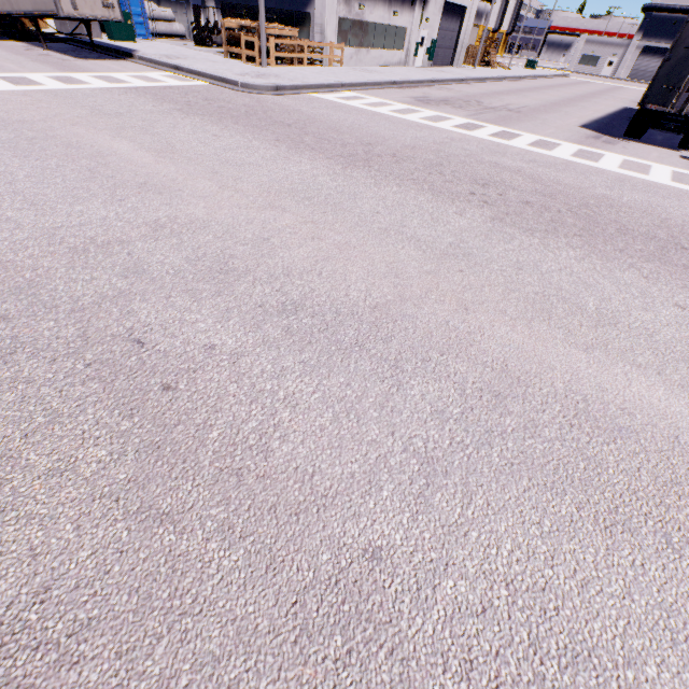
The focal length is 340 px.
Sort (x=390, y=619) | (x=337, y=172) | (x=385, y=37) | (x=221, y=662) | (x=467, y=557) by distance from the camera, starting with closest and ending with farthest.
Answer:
(x=221, y=662)
(x=390, y=619)
(x=467, y=557)
(x=337, y=172)
(x=385, y=37)

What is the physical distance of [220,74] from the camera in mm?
14531

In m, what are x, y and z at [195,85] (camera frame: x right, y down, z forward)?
(-5.93, -10.30, 13.70)

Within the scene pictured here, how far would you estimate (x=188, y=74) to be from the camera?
15.1 meters

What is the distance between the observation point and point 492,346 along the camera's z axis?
12.2 ft

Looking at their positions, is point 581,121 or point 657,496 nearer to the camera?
point 657,496

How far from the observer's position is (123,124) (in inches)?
339

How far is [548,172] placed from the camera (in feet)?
30.5

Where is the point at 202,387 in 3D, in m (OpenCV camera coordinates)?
(-1.21, 0.36, 2.94)

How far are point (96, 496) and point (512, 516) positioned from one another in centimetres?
279

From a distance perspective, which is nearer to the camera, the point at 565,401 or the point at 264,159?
the point at 565,401

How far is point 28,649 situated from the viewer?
1684 millimetres

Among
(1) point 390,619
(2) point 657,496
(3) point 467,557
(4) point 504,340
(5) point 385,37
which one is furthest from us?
(5) point 385,37

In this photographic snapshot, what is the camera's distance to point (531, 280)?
4867mm

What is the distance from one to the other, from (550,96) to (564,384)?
103ft

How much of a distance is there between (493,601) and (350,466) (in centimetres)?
115

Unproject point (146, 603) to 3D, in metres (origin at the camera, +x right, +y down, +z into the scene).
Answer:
(-1.07, 1.40, 1.86)

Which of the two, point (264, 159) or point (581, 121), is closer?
point (264, 159)

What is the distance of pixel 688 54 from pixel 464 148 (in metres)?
9.36

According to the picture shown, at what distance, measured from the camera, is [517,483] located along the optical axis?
8.46 feet

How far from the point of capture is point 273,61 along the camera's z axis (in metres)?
18.9

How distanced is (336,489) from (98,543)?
1457 millimetres

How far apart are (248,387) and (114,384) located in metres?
1.08
